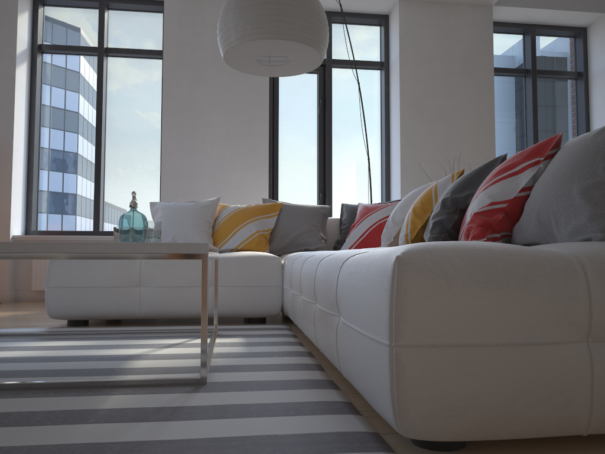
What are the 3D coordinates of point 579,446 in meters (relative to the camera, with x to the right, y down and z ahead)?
(0.59, 0.47, 1.11)

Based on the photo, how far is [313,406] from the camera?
1366 millimetres

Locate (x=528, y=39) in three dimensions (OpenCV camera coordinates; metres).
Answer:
(2.53, -2.10, 5.86)

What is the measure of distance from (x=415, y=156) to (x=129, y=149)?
9.43ft

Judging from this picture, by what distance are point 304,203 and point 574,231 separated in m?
4.09

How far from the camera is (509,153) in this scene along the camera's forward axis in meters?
5.83

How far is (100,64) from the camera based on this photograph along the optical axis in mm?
5190

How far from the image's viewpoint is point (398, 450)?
1.09m

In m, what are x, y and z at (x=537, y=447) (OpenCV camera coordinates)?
(0.50, 0.47, 1.11)

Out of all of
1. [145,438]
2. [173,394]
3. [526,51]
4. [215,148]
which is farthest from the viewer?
[526,51]

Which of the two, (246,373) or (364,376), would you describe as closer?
(364,376)

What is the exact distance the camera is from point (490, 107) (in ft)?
17.5

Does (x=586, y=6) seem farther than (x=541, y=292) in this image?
Yes

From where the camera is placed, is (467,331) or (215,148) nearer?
(467,331)

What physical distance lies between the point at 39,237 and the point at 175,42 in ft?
7.19

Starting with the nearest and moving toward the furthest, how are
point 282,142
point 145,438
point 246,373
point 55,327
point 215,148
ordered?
point 145,438
point 246,373
point 55,327
point 215,148
point 282,142

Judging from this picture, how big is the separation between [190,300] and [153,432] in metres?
1.91

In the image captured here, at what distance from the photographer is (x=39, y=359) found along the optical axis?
1995 millimetres

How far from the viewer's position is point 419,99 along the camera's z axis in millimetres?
5240

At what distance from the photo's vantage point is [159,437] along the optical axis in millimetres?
1127

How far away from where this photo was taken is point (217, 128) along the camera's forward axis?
4962 mm

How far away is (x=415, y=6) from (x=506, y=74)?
1.38 metres

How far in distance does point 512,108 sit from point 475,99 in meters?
0.82
